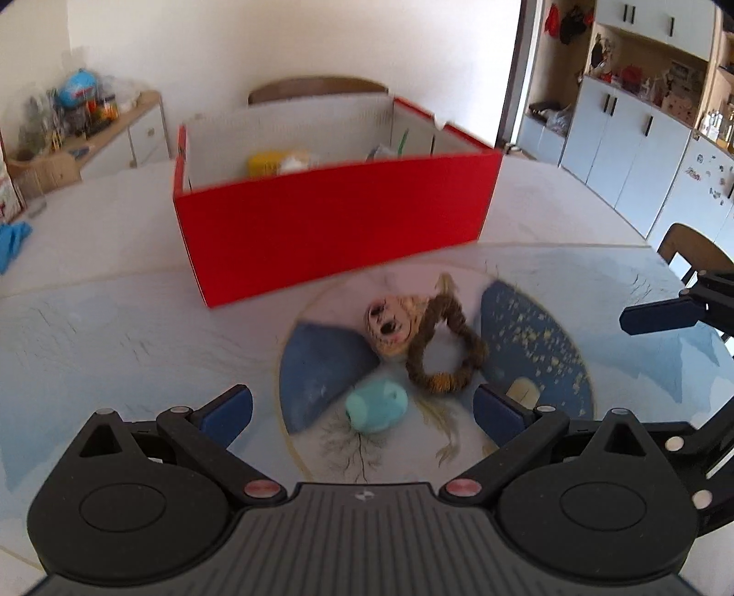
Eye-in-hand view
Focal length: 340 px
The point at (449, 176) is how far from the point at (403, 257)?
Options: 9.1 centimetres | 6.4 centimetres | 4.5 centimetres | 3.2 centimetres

9.1 centimetres

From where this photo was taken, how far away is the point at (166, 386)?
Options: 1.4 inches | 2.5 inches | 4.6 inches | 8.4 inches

8.4 inches

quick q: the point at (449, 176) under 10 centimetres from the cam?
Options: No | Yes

No

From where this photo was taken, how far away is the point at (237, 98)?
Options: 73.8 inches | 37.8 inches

37.8 inches

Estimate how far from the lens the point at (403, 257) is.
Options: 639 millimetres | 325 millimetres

325 millimetres

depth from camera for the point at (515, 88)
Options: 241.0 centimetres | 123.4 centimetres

241.0 centimetres

